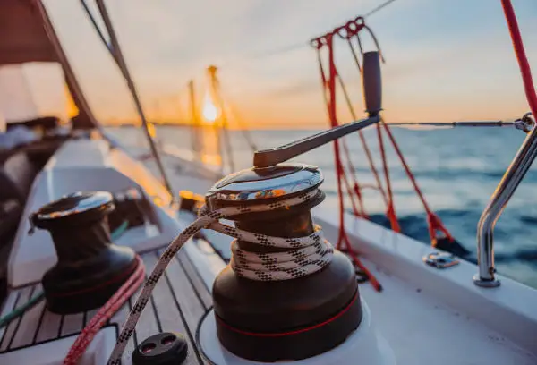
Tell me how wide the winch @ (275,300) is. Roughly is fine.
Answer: ~16 centimetres
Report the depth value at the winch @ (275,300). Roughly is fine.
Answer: ~71 centimetres
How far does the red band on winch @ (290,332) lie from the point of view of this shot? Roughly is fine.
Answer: ~71 centimetres
